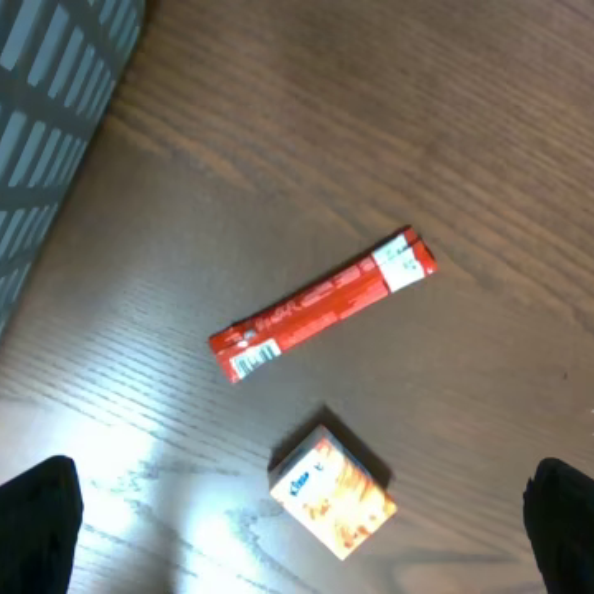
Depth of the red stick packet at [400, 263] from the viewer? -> Roughly 35.8 cm
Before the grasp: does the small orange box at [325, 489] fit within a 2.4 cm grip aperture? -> No
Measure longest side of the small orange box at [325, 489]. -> Roughly 7.8 cm
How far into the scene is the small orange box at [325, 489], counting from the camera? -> Roughly 35.6 cm
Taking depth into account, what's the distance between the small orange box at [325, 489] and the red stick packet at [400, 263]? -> Roughly 15.8 cm
